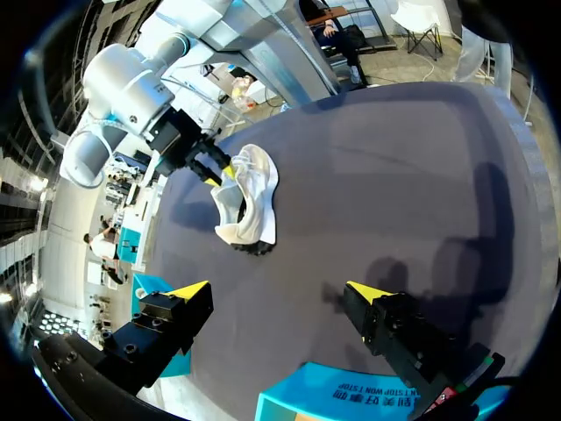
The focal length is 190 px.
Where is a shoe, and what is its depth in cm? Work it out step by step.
Position in the image: (256, 181)
Endpoints: (212, 194), (272, 194)
Span in pixels = 272 − 212 = 60 px
True span ≈ 13.4 cm
Distance from the camera = focal length × true span / span in pixels = 190 × 13.4 / 60 = 42.4 cm
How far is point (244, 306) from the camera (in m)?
0.388
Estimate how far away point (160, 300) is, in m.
0.062
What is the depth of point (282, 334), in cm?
31.4
